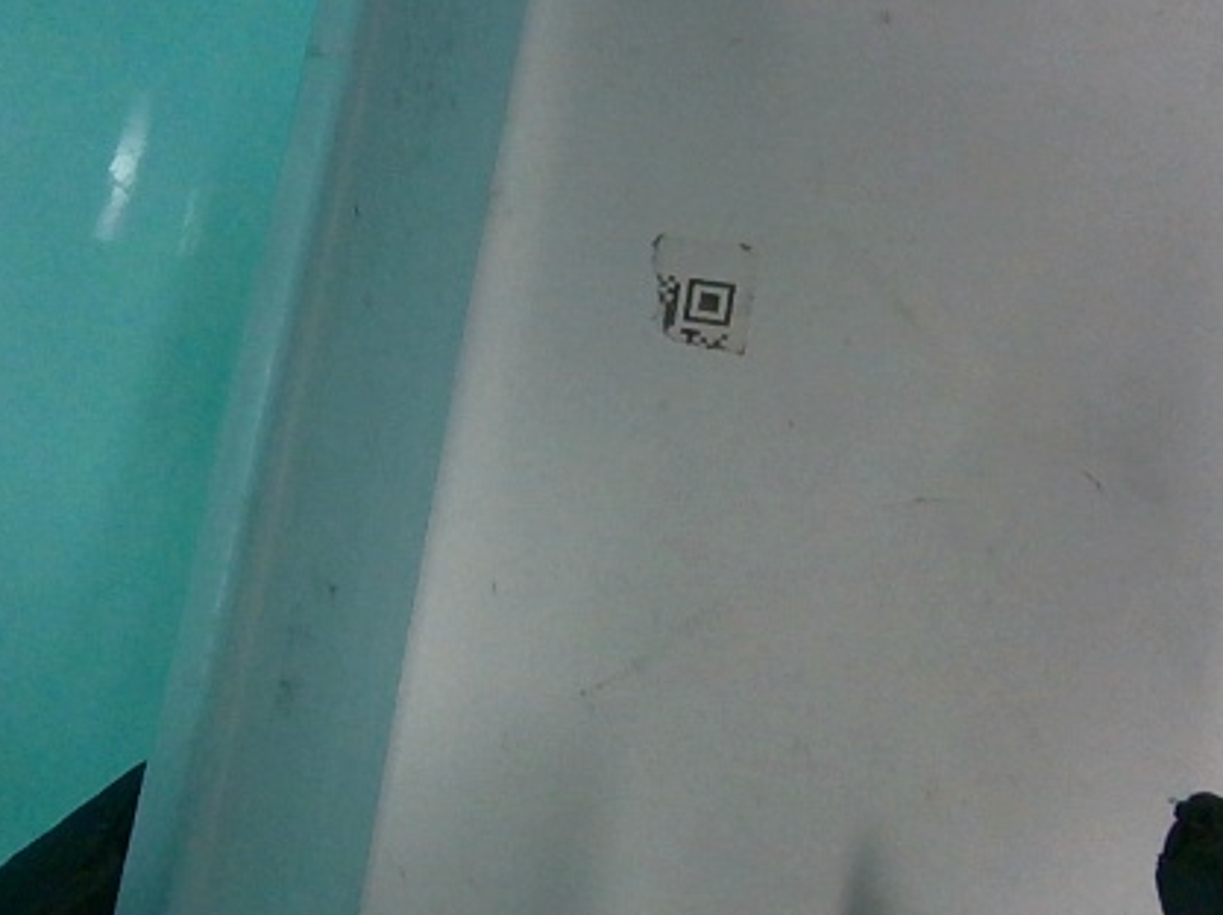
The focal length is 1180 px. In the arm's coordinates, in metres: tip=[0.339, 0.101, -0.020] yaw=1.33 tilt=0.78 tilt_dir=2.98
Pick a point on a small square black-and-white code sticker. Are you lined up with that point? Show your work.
Small square black-and-white code sticker: at (708, 297)
Going straight down, the gripper lands at: (674, 817)
Offset right in the image ~ 0.006 m
Offset up in the image ~ 0.081 m
Image right, in the arm's axes = (cos(yaw), sin(yaw)) = (cos(1.33), sin(1.33)) = (0.238, 0.971)
Image up, in the arm's axes = (-sin(yaw), cos(yaw)) = (-0.971, 0.238)
Move = offset right * image right + offset up * image up = 0.006 * (0.238, 0.971) + 0.081 * (-0.971, 0.238) = (-0.077, 0.025) m
Target = tip + move = (0.339, 0.101) + (-0.077, 0.025) = (0.262, 0.126) m
Length of the move = sqrt((-0.077)**2 + 0.025**2) = 0.081 m
Lined up (within 0.02 m)? 0.081 >= 0.02, so no
